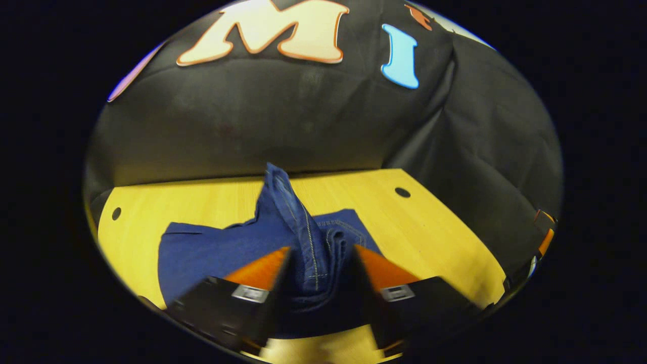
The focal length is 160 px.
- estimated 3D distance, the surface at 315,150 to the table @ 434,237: 0.363 m
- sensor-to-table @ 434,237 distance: 0.284 m
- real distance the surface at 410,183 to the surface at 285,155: 0.389 m
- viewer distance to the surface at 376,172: 0.485 m
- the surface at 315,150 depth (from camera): 0.373 m
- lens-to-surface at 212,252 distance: 0.169 m
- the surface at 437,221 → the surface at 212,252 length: 0.477 m
